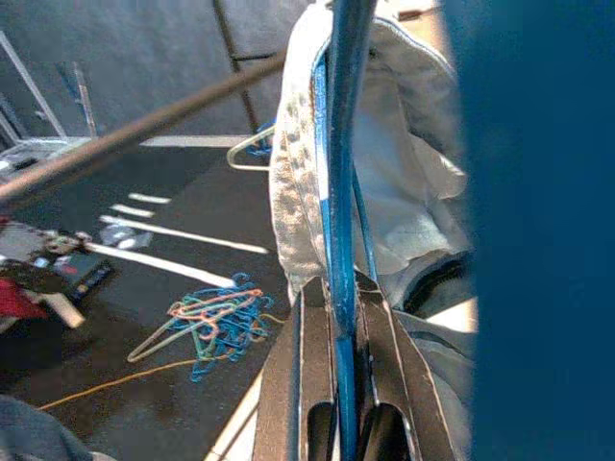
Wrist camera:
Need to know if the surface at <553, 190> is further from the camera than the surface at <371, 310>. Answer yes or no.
no
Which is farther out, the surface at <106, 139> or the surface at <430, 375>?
the surface at <106, 139>
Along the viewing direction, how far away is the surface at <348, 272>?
69 mm
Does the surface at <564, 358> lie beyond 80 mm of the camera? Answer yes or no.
no
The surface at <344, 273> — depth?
68 mm
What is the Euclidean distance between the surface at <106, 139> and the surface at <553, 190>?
366 mm
